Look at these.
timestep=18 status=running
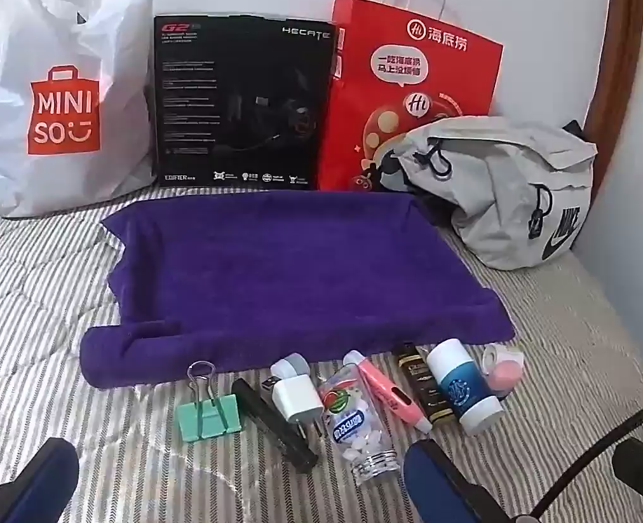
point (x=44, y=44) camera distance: 30.0 cm.
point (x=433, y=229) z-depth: 45.1 cm.
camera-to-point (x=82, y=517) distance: 16.7 cm.
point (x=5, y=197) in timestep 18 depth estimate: 36.4 cm.
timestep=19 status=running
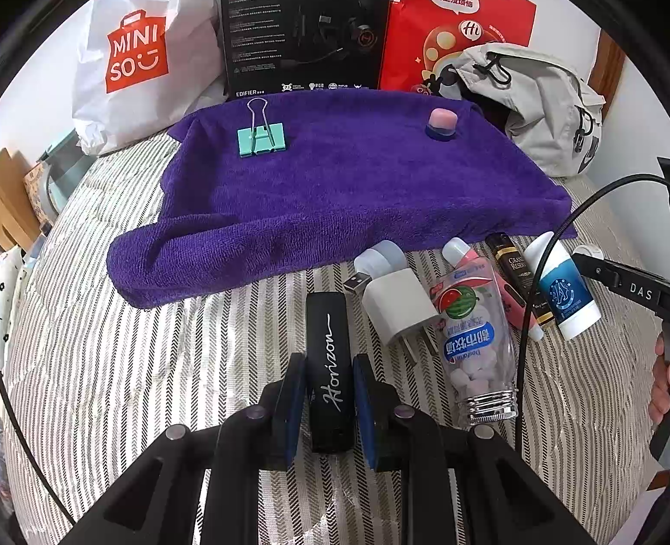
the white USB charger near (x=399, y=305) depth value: 11.9 cm.
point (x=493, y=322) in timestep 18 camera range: 35.5 cm.
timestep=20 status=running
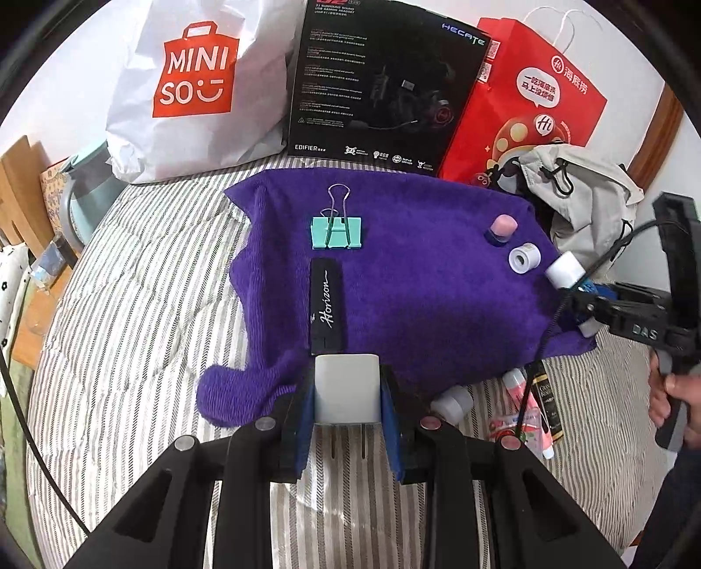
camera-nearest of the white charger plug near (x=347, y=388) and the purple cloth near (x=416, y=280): The white charger plug.
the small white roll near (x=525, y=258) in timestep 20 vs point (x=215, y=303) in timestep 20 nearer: Point (x=215, y=303) in timestep 20.
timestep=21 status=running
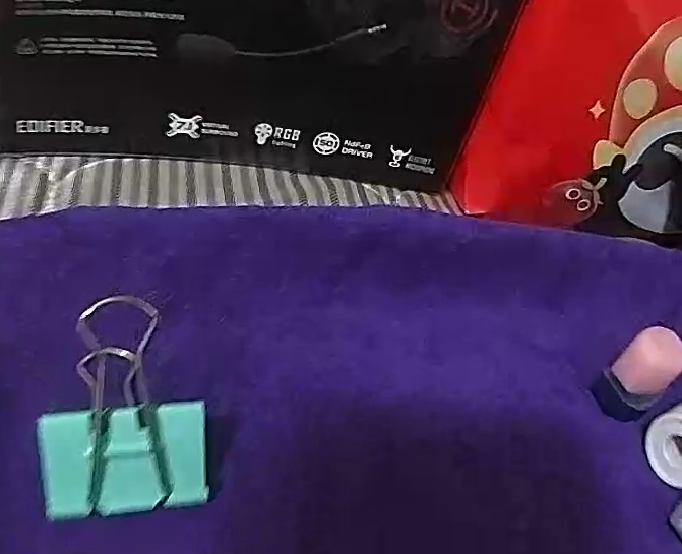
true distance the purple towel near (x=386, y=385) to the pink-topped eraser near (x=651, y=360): 10.3 cm.
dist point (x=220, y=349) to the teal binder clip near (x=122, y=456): 5.6 cm.
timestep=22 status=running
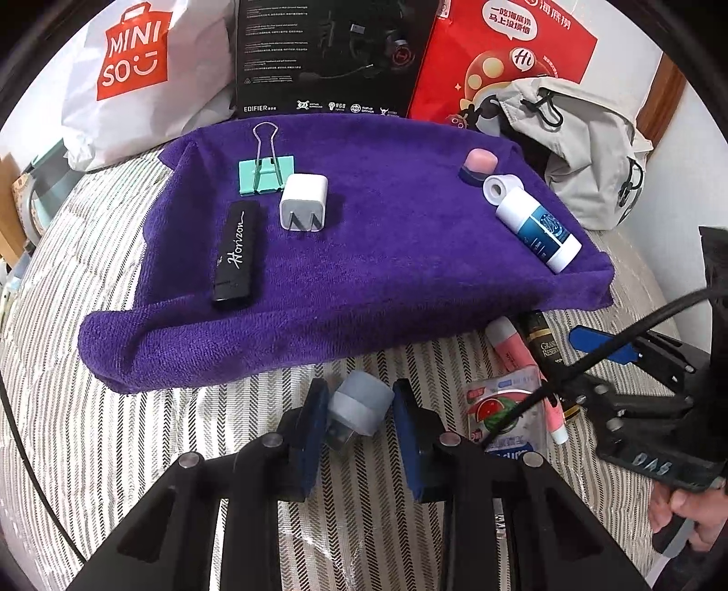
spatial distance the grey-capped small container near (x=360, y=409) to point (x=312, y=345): 3.3 cm.
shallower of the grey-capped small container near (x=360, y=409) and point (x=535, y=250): The grey-capped small container near (x=360, y=409).
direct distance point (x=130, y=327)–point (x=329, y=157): 20.9 cm.
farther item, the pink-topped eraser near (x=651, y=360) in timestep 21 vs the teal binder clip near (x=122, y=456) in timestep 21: The pink-topped eraser.
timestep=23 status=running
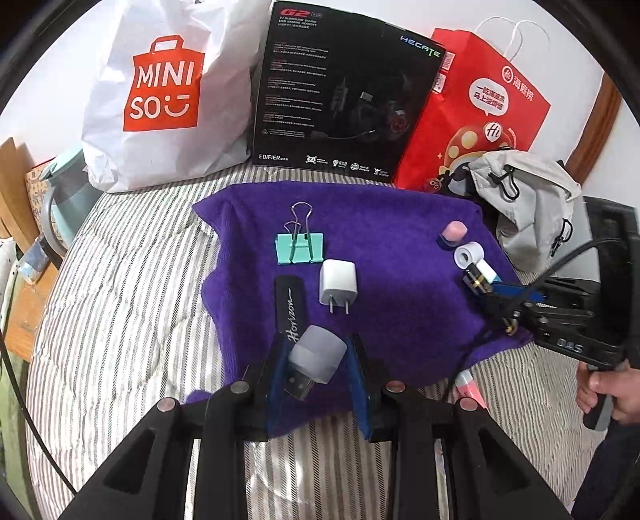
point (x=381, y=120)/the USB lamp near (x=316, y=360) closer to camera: The USB lamp near (x=316, y=360).
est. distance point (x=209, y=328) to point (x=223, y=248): 6.4 cm.
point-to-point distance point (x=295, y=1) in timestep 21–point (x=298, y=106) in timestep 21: 5.0 cm.
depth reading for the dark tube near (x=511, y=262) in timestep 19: 15.8 cm.
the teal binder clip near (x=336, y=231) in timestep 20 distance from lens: 22.0 cm.
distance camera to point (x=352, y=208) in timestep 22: 18.7 cm.
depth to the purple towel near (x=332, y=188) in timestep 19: 19.1 cm.
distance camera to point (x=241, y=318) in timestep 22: 10.0 cm.
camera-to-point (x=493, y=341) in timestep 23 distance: 20.8 cm.
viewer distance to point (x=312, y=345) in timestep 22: 11.4 cm.
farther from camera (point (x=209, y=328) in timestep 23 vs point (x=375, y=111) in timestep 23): Point (x=375, y=111) in timestep 23.
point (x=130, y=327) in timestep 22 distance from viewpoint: 8.2 cm.
